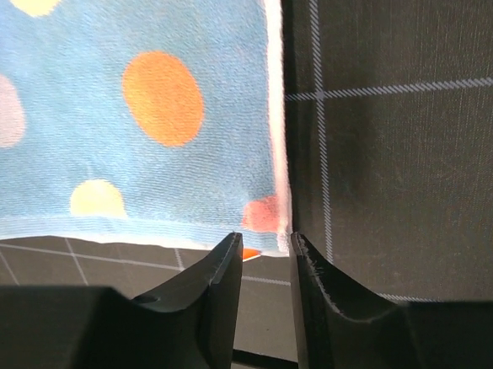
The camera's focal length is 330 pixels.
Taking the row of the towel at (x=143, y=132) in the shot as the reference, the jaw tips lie below it.
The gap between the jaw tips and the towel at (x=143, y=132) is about 9.2cm.
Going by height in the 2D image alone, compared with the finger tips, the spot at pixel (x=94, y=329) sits lower.
